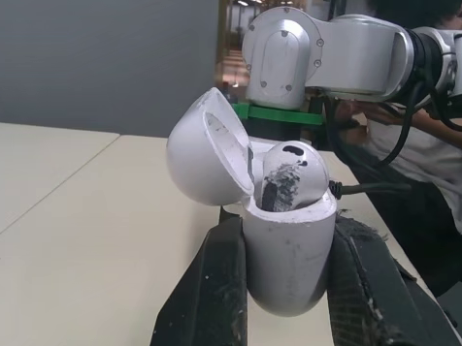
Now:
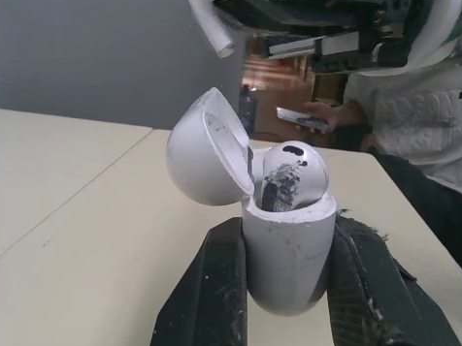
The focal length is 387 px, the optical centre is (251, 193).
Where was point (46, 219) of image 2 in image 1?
[10, 233]
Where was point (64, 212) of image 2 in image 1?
[30, 225]
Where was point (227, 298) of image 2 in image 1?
on the gripper
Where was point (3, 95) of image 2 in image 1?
out of view
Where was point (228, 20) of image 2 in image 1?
moved
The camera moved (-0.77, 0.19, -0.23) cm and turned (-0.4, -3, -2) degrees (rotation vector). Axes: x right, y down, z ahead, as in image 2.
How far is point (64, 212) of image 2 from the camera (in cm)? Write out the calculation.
In image 1: (30, 225)
Lens distortion: small
With the camera's turn undone = (30, 225) rotated by (0.4, 3, 2) degrees = (55, 214)
Parallax in x = 55 − 64 = -9 px, too small to triangulate
Estimated depth ≈ 39.1 cm
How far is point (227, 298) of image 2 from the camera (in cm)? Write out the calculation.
In image 1: it moves with the camera, so can't triangulate
Estimated depth ≈ 6.5 cm
